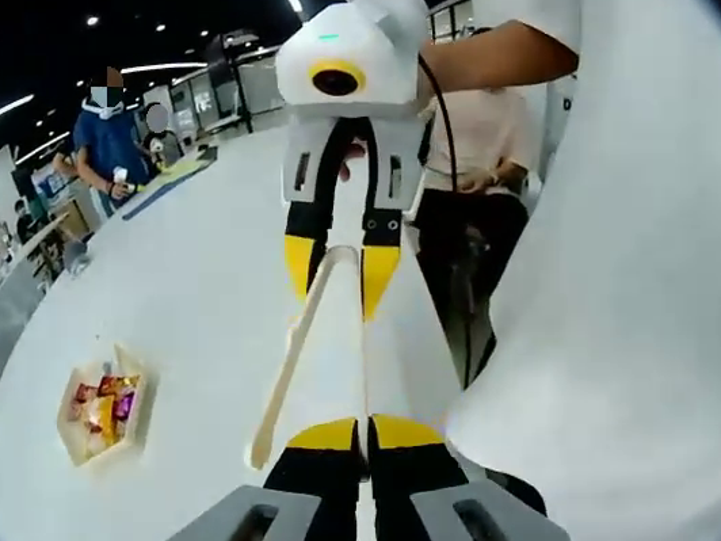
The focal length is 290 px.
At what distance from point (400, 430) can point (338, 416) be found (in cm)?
19.7

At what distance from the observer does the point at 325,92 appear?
0.417 feet

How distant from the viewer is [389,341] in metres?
0.331

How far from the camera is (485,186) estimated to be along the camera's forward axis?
41.14 inches

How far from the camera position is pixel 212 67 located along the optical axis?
5.249ft

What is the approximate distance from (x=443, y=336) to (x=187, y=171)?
4.513ft

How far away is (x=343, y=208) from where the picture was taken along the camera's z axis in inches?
23.85

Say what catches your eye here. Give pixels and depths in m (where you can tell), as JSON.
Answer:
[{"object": "white shirt", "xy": [621, 285]}, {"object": "white table", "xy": [159, 258], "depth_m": 0.550}]

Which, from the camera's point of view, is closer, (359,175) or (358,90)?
(358,90)

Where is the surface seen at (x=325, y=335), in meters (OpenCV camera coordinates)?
(-0.043, 0.080, 0.346)

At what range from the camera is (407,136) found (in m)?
0.158

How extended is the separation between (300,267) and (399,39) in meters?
0.140

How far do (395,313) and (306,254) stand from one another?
0.217 m

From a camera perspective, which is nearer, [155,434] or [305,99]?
[305,99]

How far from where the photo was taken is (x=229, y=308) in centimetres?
39.9

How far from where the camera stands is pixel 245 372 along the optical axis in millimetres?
310

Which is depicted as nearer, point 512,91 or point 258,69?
point 512,91

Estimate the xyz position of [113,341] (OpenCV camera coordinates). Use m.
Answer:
(-0.440, 0.119, 0.358)
